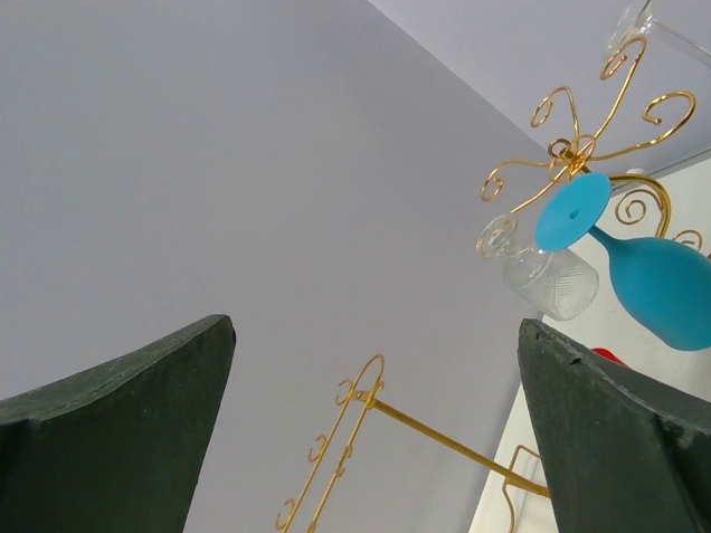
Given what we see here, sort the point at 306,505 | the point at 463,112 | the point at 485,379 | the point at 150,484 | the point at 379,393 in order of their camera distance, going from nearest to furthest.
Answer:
the point at 150,484
the point at 306,505
the point at 379,393
the point at 485,379
the point at 463,112

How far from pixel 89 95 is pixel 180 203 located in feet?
0.61

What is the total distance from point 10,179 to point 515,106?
85.0 cm

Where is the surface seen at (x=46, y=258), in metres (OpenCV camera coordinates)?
(-0.383, -0.009, 0.627)

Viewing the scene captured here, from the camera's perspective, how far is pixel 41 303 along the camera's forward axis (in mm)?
615

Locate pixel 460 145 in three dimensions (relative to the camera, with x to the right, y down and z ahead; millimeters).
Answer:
(204, -233, 925)

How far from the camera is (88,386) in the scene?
0.09 meters

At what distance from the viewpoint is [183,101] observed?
736 mm

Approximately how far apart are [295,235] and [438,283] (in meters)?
0.26

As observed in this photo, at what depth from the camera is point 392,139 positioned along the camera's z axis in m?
0.87

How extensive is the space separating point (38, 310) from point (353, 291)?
0.42 metres

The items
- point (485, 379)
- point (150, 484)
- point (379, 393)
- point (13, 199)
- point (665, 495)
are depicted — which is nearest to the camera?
point (665, 495)

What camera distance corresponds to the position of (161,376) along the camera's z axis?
106 millimetres

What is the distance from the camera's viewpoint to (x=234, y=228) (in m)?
0.73

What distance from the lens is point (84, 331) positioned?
627mm

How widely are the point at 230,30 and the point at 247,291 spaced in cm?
42.2

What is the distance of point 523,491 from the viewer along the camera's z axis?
707mm

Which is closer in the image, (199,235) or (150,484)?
(150,484)

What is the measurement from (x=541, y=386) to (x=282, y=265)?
2.103ft

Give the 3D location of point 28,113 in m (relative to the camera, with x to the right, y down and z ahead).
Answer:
(-0.420, -0.197, 0.652)

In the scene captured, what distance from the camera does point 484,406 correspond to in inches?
32.67

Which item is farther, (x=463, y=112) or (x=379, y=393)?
(x=463, y=112)

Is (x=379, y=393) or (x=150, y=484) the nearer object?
(x=150, y=484)
